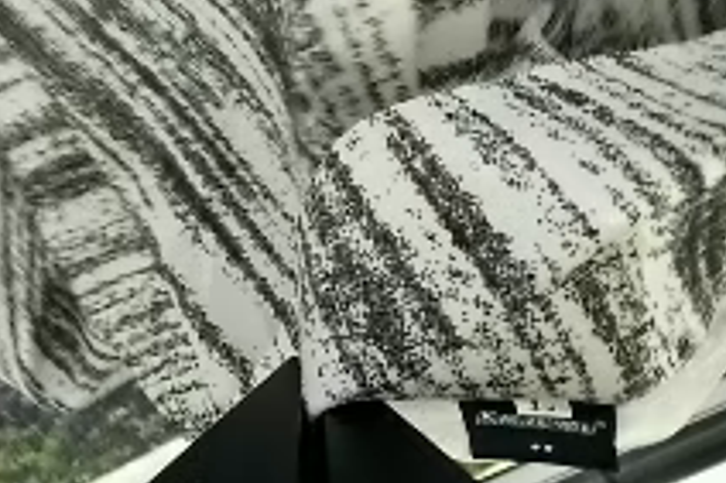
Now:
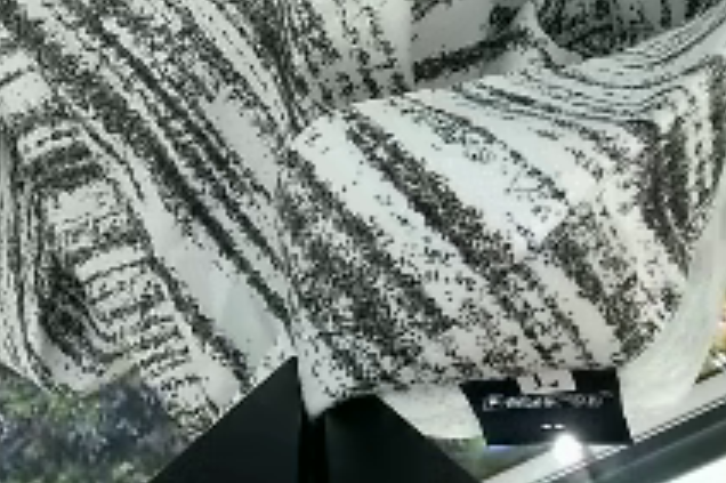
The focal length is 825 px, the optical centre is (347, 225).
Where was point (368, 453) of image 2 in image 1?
on the gripper
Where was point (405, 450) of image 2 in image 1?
on the gripper
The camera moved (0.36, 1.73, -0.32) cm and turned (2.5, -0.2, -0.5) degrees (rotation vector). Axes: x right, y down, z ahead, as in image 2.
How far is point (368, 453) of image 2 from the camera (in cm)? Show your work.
Same point in image 1: it moves with the camera, so can't triangulate
Estimated depth ≈ 11.1 cm
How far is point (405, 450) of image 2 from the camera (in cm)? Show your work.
Same point in image 1: it moves with the camera, so can't triangulate
Estimated depth ≈ 11.2 cm
